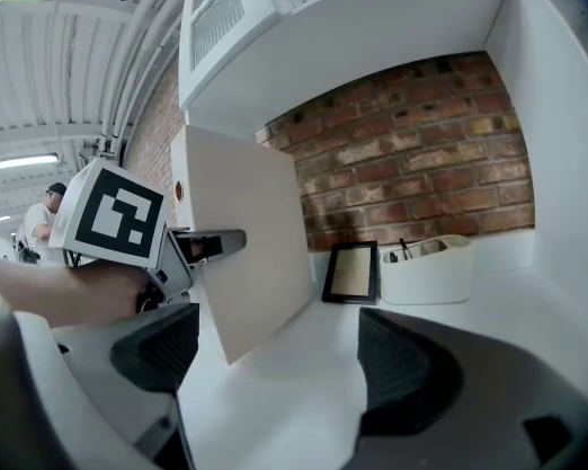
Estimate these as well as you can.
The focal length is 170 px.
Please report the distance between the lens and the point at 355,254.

Approx. 0.401m.

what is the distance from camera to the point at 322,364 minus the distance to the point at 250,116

Approx. -0.190m.

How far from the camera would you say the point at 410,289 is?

Approx. 0.278m.

